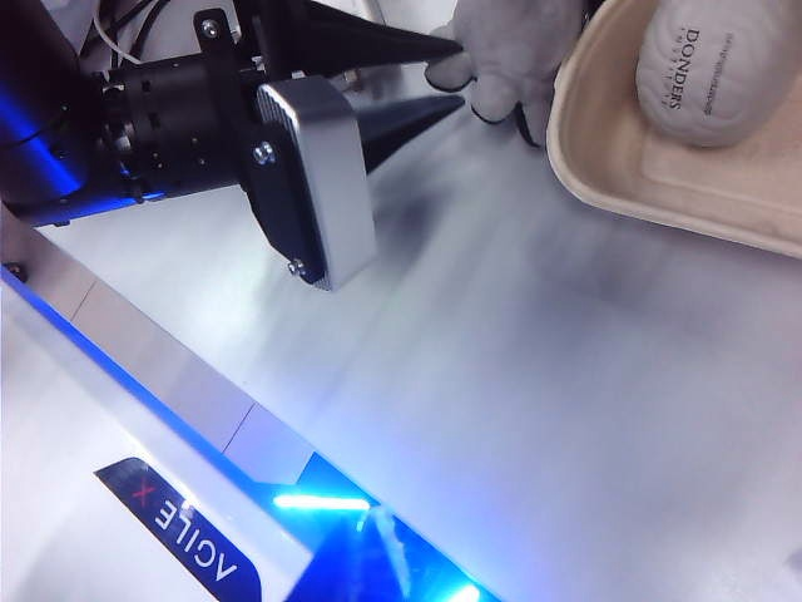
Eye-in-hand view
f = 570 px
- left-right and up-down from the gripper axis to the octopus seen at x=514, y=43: right 5 centimeters, up 5 centimeters
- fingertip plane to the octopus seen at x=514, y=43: 21 centimeters
